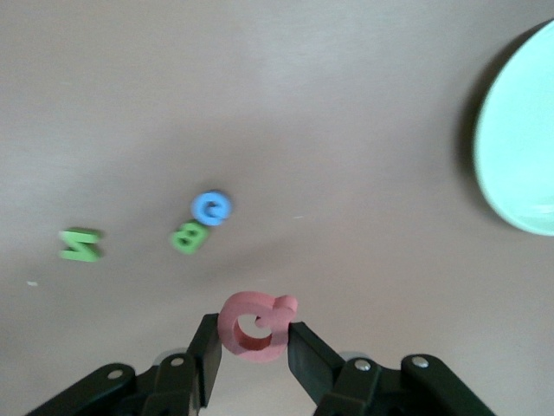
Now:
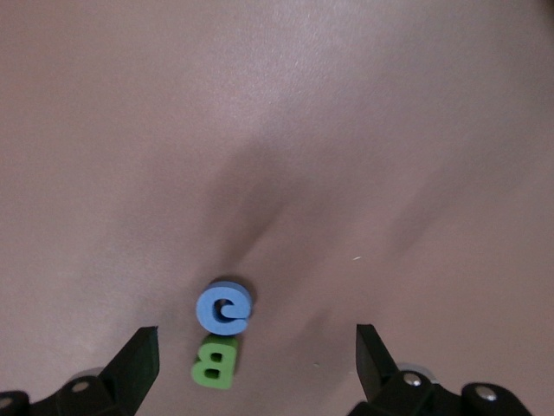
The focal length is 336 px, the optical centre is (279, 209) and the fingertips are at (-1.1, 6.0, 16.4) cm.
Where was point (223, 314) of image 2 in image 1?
[208, 211]
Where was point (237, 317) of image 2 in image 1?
[216, 216]
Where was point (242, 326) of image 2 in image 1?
[217, 222]
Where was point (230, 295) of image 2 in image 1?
[218, 202]
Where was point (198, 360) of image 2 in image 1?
[177, 230]
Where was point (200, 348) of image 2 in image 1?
[182, 224]
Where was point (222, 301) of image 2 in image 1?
[211, 203]
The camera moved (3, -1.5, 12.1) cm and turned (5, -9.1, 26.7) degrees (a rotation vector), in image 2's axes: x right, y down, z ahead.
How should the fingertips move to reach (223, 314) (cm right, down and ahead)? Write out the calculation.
In image 1: (208, 211)
Lens distortion: small
Without the rotation = (208, 211) rotated by (-5, 9.1, -26.7) degrees = (275, 258)
Disparity in y = 258 − 314 = -56 px
Pixels from centre = 258 − 209 = 49 px
Depth = (focal length × move down − pixels from centre × move ahead) ÷ disparity = (336 × (-1.5) − 49 × 12.1) ÷ (-56) = (-504 − 592.9) ÷ (-56) = -1096.9 ÷ (-56) = 19.6 cm
Right of the camera = (x − centre x) × depth ÷ focal length = (223 − 279) × 19.6 ÷ 336 = -3.3 cm
Down from the camera = (y − centre y) × depth ÷ focal length = (314 − 209) × 19.6 ÷ 336 = 6.1 cm
Offset = (right, down, depth) − fingertips = (-3.3, 6.1, 19.6) − (-1.1, 6.0, 16.4) = (-2.2, 0.1, 3.2) cm
If I closed now, would that point be between the fingertips? no
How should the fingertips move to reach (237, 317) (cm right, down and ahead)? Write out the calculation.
In image 1: (216, 216)
Lens distortion: small
Without the rotation = (216, 216) rotated by (-5, 9.1, -26.7) degrees = (284, 259)
Disparity in y = 259 − 317 = -58 px
Pixels from centre = 259 − 209 = 50 px
Depth = (focal length × move down − pixels from centre × move ahead) ÷ disparity = (336 × (-1.5) − 50 × 12.1) ÷ (-58) = (-504 − 605) ÷ (-58) = -1109 ÷ (-58) = 19.1 cm
Right of the camera = (x − centre x) × depth ÷ focal length = (237 − 279) × 19.1 ÷ 336 = -2.4 cm
Down from the camera = (y − centre y) × depth ÷ focal length = (317 − 209) × 19.1 ÷ 336 = 6.1 cm
Offset = (right, down, depth) − fingertips = (-2.4, 6.1, 19.1) − (-1.1, 6.0, 16.4) = (-1.3, 0.1, 2.7) cm
If I closed now, would that point be between the fingertips? no
